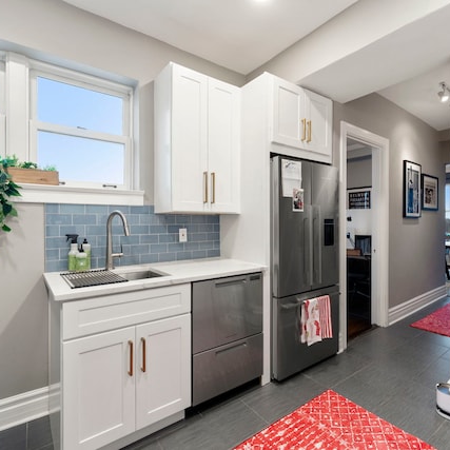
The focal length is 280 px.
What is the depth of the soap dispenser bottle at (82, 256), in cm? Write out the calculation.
Opposite edges: (82, 244), (82, 271)
Actual span ≈ 18.4 cm
Apparent span = 271 - 244 = 27 px
Depth = focal length * actual span / apparent span = 280 * 18.4 / 27 = 190.8 cm
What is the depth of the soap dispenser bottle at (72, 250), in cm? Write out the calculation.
Opposite edges: (72, 234), (72, 271)
Actual span ≈ 25.5 cm
Apparent span = 271 - 234 = 37 px
Depth = focal length * actual span / apparent span = 280 * 25.5 / 37 = 193.0 cm
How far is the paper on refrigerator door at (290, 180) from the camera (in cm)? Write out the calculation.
Opposite edges: (291, 160), (291, 197)
Actual span ≈ 29.6 cm
Apparent span = 197 - 160 = 37 px
Depth = focal length * actual span / apparent span = 280 * 29.6 / 37 = 224.0 cm
